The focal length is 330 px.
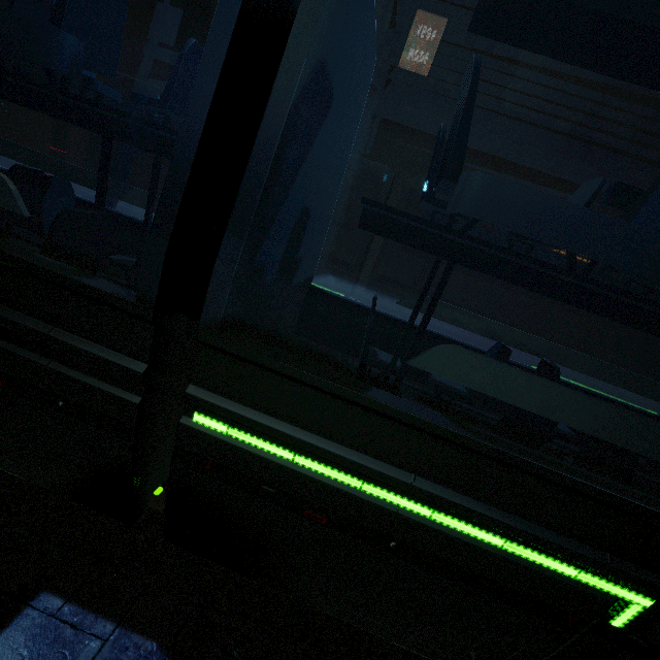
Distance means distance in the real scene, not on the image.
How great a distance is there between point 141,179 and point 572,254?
10226 millimetres

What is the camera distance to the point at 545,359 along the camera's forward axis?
12.6 feet

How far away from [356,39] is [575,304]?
8.99 ft

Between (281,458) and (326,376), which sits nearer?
(326,376)

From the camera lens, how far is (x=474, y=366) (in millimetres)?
2123

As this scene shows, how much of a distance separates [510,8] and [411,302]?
2.76m

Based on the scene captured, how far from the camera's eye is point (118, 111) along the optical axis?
2.48 metres

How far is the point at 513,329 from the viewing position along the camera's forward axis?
418 centimetres

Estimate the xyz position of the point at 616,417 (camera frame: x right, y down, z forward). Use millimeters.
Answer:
(1787, 544, 2061)

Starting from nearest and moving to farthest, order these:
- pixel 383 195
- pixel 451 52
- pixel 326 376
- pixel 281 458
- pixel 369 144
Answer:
1. pixel 326 376
2. pixel 281 458
3. pixel 383 195
4. pixel 369 144
5. pixel 451 52

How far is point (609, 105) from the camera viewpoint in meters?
28.8

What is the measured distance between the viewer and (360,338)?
15.3 feet

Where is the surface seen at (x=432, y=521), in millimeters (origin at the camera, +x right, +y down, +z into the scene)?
(698, 1301, 2244)

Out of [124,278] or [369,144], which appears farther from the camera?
[369,144]

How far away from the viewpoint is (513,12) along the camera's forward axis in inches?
98.3

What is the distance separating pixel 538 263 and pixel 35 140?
3967 cm

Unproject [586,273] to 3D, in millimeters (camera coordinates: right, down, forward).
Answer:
(1826, -401, 2352)

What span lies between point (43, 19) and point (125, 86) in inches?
264

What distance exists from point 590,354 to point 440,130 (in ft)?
31.7

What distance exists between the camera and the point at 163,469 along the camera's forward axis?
3.26m

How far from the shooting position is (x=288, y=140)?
2.03m

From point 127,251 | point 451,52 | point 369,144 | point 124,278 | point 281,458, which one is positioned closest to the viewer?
point 281,458
